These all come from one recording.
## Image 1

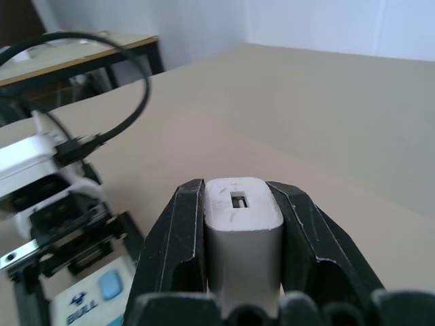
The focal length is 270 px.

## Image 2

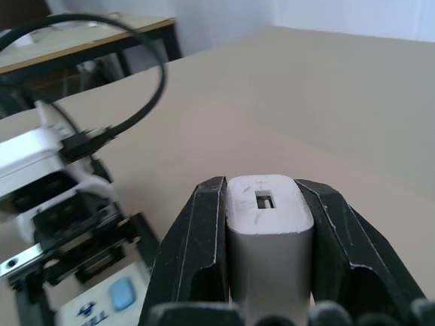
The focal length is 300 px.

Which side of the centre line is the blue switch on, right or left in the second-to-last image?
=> left
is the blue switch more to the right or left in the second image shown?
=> left
